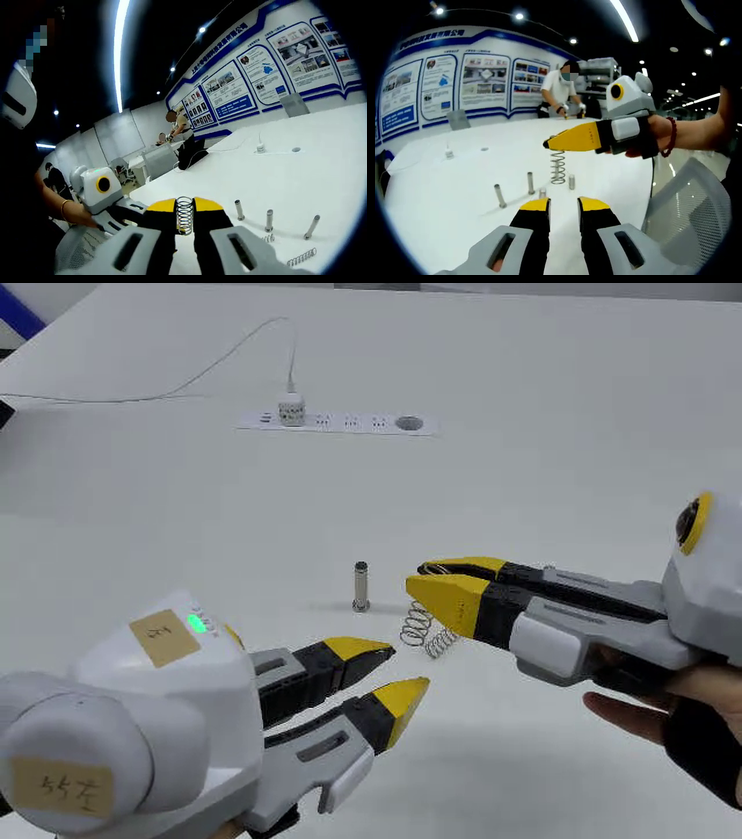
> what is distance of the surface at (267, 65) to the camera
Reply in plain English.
Its depth is about 1.36 m.
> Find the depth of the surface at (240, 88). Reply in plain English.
Around 2.07 m.
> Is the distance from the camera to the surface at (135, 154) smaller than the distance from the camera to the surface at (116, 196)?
Nope.
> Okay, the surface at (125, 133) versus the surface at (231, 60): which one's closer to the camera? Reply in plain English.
The surface at (231, 60) is closer.
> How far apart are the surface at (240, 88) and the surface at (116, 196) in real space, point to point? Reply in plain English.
Straight line: 2.55 m.
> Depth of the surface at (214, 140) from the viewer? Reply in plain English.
It's roughly 3.55 m from the lens.
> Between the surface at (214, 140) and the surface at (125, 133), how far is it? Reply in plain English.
Just about 3.35 m.
